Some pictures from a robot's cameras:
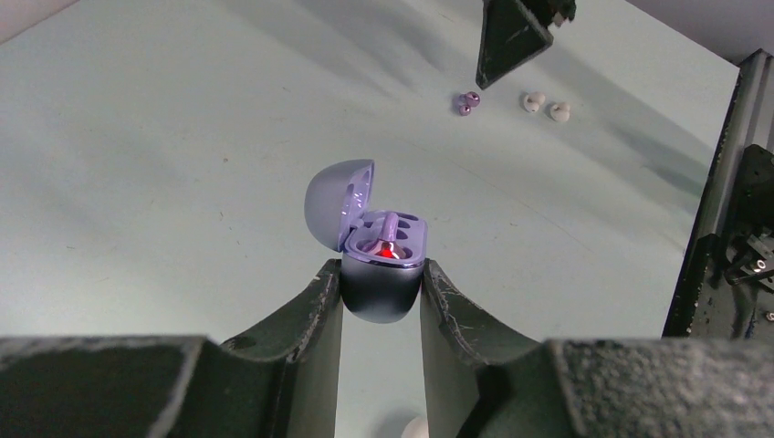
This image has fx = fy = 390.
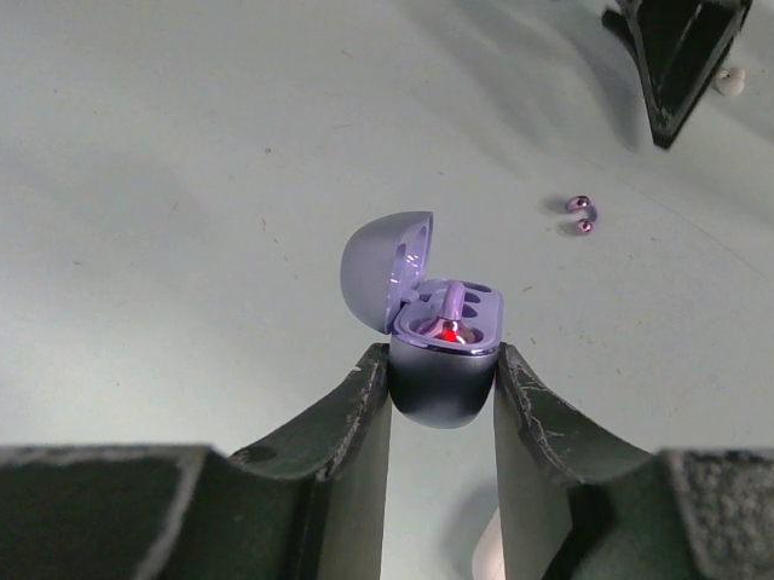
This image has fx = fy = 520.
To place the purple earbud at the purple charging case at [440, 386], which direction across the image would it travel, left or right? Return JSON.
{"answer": "left"}
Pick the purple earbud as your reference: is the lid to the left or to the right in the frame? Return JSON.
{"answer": "left"}
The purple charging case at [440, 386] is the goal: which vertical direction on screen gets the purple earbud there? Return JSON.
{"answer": "down"}
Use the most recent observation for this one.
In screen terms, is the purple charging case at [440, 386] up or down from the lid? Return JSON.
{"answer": "down"}
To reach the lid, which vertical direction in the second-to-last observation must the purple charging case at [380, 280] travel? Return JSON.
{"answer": "up"}
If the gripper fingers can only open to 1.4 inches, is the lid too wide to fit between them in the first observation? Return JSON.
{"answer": false}
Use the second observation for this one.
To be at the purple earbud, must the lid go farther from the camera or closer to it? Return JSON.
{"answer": "farther"}
